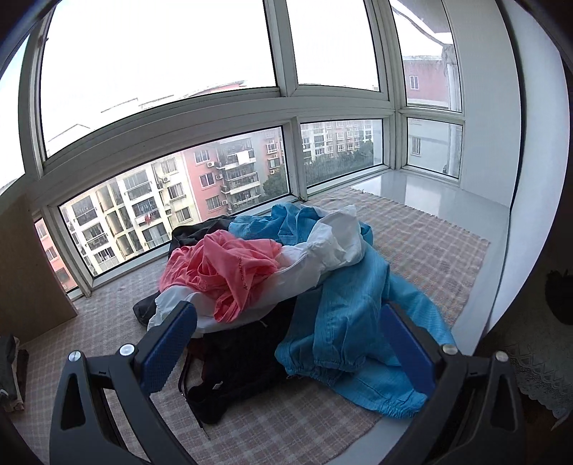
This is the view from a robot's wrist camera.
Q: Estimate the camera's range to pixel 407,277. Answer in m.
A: about 0.424 meters
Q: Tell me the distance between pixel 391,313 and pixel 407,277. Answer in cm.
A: about 40.3 centimeters
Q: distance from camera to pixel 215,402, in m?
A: about 0.236 meters
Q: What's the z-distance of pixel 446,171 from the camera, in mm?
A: about 911 millimeters
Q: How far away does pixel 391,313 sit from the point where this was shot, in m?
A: about 0.089 meters
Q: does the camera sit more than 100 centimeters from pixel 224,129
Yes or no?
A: no
